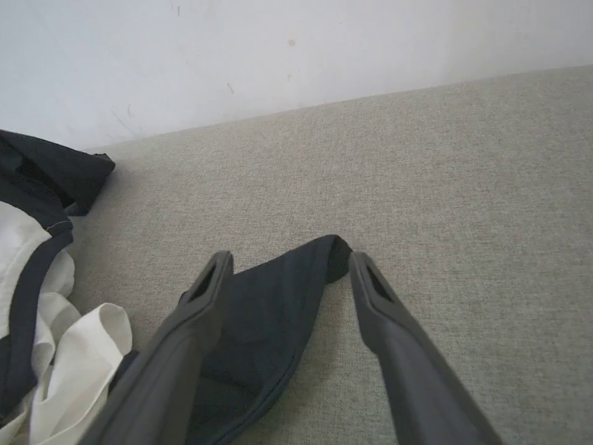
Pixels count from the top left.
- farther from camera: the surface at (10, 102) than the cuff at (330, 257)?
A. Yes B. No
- A. Yes
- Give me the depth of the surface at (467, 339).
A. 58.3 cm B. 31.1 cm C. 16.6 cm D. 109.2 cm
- C. 16.6 cm
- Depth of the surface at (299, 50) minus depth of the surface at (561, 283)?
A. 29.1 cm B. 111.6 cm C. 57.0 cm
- A. 29.1 cm
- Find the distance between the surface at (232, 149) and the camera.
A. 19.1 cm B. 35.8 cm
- B. 35.8 cm
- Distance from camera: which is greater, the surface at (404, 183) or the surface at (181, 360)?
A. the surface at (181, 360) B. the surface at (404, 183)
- B. the surface at (404, 183)
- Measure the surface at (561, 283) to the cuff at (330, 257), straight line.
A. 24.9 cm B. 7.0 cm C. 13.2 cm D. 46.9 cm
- C. 13.2 cm
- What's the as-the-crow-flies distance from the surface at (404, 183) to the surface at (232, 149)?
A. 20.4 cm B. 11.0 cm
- A. 20.4 cm
